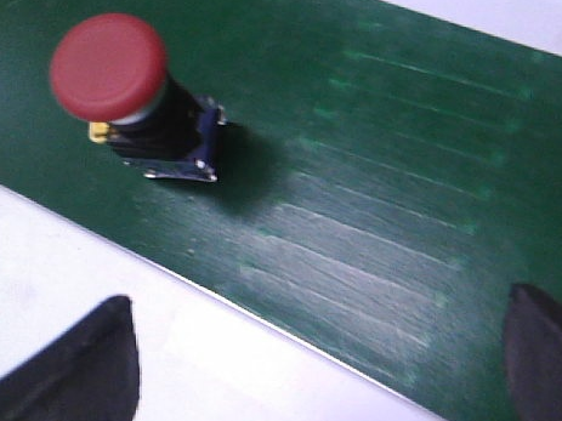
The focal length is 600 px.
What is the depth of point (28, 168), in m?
0.27
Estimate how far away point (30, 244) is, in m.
0.34
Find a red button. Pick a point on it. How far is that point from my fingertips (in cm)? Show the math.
Where the fingertips would meet: at (331, 336), depth ~ 11.7 cm
Red button: at (108, 62), depth ~ 18.5 cm
Ahead = object depth - fingertip depth = 18.5 - 11.7 = 6.8 cm
Right of the fingertips ~ -6.7 cm
Down from the fingertips ~ -6.6 cm
Distance = sqrt(ahead**2 + right**2 + down**2) = sqrt(6.8**2 + (-6.7)**2 + (-6.6)**2) = 11.6 cm
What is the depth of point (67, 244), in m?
0.34
